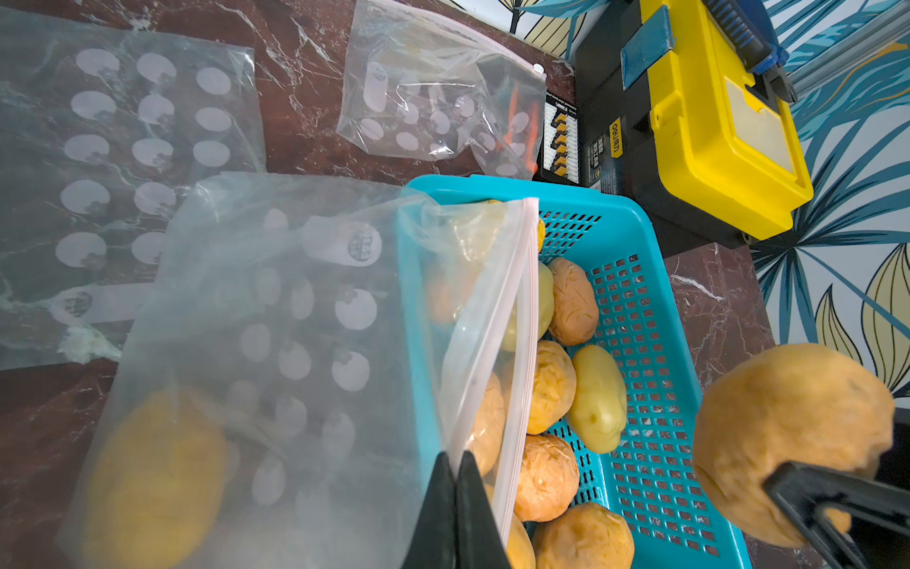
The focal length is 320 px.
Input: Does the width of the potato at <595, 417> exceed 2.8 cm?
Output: Yes
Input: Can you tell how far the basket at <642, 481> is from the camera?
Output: Roughly 30.8 cm
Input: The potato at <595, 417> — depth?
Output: Roughly 28.8 cm
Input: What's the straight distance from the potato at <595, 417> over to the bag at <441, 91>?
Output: Roughly 38.0 cm
